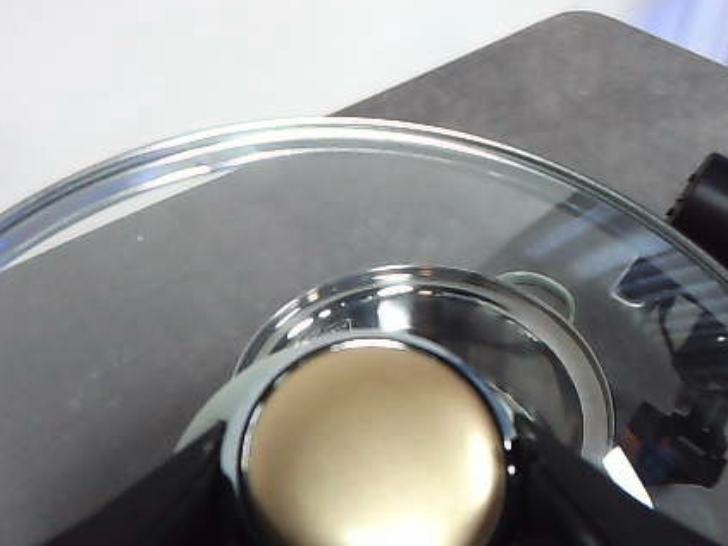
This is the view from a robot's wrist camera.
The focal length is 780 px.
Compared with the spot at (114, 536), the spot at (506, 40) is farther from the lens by 1.034 meters.
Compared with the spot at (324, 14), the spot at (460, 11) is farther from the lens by 0.143 meters.
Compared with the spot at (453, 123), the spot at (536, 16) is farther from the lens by 0.186 meters.
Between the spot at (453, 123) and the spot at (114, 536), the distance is 0.916 meters.
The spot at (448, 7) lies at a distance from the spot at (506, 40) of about 0.138 meters.
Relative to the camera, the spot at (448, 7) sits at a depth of 1.024 meters.
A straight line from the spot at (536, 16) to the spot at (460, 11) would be 0.170 meters long.
